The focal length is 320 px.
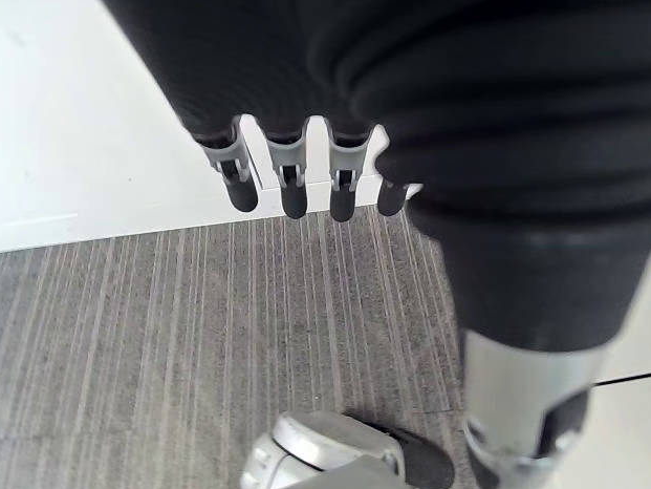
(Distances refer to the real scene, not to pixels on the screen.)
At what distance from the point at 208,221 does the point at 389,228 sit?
1.287ft

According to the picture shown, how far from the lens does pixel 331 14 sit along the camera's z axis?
5.1 centimetres

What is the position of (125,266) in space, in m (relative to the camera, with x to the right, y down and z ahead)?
(-0.419, 0.045, 0.693)

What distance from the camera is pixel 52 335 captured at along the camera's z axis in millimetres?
640

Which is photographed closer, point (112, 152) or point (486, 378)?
point (486, 378)

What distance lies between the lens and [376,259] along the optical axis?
0.63m

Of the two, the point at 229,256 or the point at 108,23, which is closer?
the point at 108,23

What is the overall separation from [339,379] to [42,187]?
1.991 feet

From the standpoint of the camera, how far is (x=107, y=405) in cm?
56.8

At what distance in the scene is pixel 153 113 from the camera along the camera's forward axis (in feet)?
1.49

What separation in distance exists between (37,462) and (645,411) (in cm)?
83.1

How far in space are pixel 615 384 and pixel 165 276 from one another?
2.325 feet

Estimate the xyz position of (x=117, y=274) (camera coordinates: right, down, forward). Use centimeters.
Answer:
(-42.9, 6.2, 68.5)

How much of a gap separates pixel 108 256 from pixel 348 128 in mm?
739

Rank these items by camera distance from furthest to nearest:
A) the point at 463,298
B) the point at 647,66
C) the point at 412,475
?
the point at 412,475
the point at 463,298
the point at 647,66

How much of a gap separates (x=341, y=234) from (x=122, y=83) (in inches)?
16.55

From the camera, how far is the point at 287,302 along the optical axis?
2.003 ft

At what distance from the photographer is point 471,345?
0.220 feet

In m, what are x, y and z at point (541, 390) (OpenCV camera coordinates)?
(0.044, 0.030, 0.063)

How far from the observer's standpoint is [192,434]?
53.1 centimetres

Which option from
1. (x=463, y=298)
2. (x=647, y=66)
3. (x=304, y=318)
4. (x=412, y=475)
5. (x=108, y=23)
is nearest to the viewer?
(x=647, y=66)

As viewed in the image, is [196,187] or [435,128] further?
[196,187]

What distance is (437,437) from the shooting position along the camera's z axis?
19.23 inches
